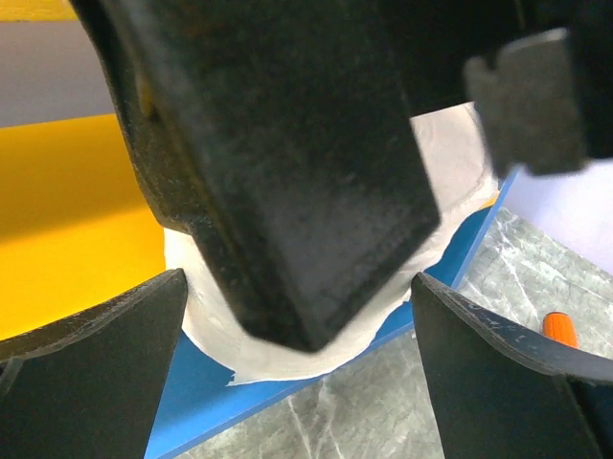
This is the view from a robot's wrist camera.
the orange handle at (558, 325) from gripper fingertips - 32 cm
